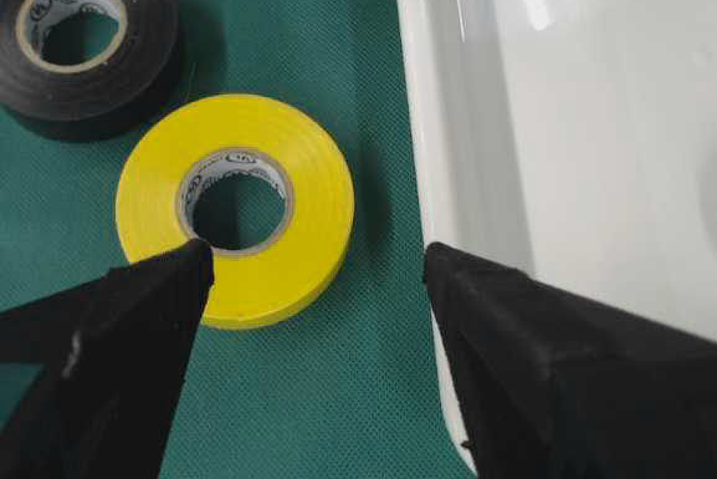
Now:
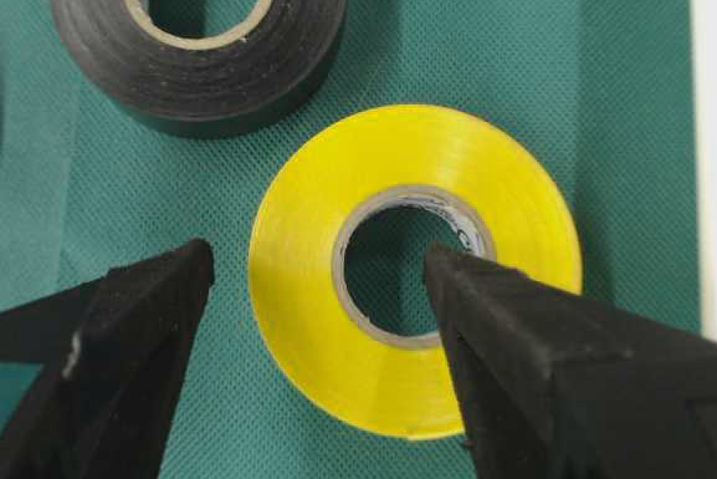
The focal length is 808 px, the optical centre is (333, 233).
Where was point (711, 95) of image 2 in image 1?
[410, 55]
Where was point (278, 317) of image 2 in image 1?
[139, 246]
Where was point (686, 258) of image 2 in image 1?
hidden
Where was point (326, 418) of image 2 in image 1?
hidden
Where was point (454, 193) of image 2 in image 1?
[260, 150]
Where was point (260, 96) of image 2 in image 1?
[118, 99]
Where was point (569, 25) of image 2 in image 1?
[345, 40]
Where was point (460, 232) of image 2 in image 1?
[276, 185]
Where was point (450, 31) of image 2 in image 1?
[261, 52]
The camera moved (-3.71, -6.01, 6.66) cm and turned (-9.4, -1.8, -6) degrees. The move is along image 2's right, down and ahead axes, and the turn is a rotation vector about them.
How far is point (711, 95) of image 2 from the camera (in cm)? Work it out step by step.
Same point in image 1: (410, 55)
Lens distortion: small
Corrected for the turn = (410, 55) rotated by (9.4, 1.8, 6) degrees = (467, -80)
Shift in x = 467 - 711 = -244 px
Pixels from centre = 467 - 333 = 134 px
Depth = (focal length * move right - pixels from centre * move ahead) / shift = (808 * (-3.71) - 134 * 6.66) / (-244) = (-2997.68 - 892.44) / (-244) = -3890.12 / (-244) = 15.9 cm
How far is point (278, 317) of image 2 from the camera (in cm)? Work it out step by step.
Same point in image 1: (139, 246)
Lens distortion: small
Corrected for the turn = (139, 246) rotated by (9.4, 1.8, 6) degrees = (170, 94)
Shift in y = 94 - 317 = -223 px
Pixels from centre = 94 - 233 = -139 px
Depth = (focal length * move down - pixels from centre * move ahead) / shift = (808 * (-6.01) - (-139) * 6.66) / (-223) = (-4856.08 - (-925.74)) / (-223) = -3930.34 / (-223) = 17.6 cm
